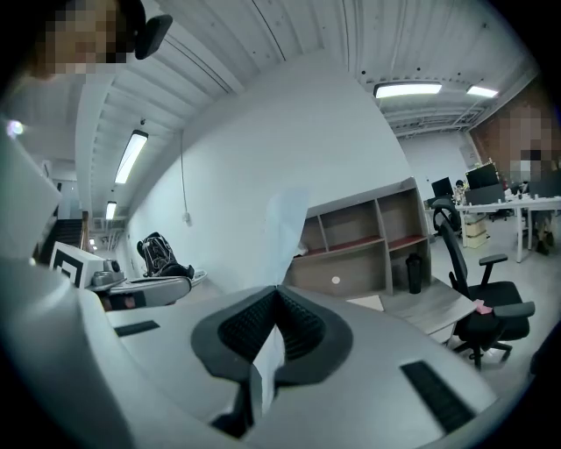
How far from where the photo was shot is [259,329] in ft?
0.251

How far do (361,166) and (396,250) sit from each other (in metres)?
0.554

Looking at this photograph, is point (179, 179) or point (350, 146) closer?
point (350, 146)

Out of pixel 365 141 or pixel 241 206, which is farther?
pixel 241 206

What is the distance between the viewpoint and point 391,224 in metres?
0.628

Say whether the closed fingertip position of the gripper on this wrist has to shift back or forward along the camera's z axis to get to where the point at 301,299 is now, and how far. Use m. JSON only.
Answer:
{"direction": "back", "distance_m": 0.026}

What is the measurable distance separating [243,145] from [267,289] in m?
1.207

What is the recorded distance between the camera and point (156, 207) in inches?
66.36

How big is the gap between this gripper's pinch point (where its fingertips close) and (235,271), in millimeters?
1118

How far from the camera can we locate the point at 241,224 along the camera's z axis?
3.435ft

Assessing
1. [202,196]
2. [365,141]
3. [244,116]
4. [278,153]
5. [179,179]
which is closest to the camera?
[365,141]

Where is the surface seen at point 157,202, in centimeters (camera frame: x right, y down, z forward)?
(-193.9, -33.1, 167.0)

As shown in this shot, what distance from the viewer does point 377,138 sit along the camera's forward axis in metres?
0.649

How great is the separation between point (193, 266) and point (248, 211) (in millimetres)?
984

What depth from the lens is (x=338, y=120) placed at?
733 millimetres

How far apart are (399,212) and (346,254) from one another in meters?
0.403

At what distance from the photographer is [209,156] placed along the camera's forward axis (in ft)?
3.862

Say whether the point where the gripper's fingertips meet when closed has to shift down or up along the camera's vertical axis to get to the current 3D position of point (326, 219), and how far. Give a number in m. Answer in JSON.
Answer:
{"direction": "up", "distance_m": 0.073}

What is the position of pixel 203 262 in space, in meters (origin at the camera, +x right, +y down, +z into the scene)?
(-0.781, 0.416, 1.247)

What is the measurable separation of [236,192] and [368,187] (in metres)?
0.966

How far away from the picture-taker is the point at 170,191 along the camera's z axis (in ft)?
4.874

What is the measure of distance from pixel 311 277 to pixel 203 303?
883 mm

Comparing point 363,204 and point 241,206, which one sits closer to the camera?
point 363,204

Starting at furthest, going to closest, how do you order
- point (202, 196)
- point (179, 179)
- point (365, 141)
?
point (179, 179) > point (202, 196) > point (365, 141)

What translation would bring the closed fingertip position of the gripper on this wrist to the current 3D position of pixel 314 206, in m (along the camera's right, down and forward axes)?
(0.234, -0.157, 0.721)

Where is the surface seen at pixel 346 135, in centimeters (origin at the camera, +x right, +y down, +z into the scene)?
(44.6, -57.4, 72.3)

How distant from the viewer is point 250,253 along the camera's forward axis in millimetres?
1026
